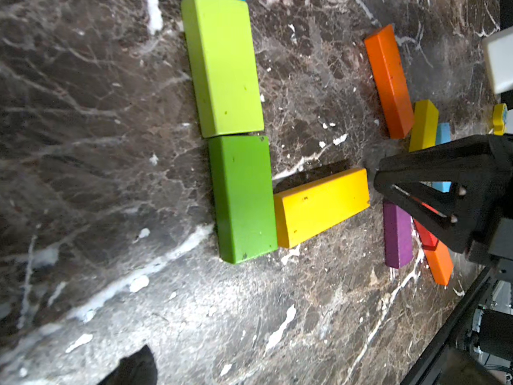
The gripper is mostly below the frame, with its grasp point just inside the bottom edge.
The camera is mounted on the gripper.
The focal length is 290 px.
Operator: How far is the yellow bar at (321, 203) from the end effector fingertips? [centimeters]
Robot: 10.9 cm
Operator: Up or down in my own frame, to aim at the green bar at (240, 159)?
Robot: up
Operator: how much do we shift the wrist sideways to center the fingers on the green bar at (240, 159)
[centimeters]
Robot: left 2.6 cm
